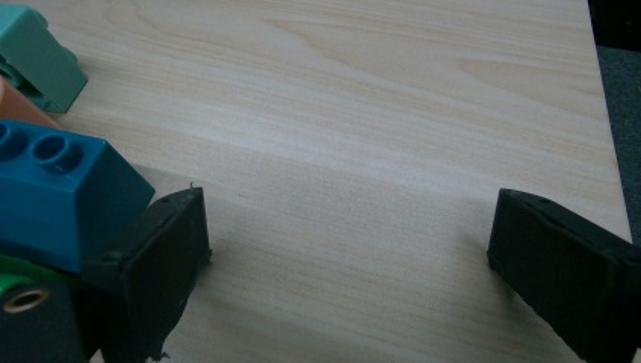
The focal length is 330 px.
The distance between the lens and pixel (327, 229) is 105 mm.
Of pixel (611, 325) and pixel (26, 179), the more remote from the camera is pixel (26, 179).
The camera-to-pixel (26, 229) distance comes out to 83 mm.
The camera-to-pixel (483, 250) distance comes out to 102 mm.
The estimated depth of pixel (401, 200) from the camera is 109 mm.
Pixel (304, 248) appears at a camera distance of 102 mm.
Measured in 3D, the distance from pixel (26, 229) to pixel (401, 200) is 105 mm.
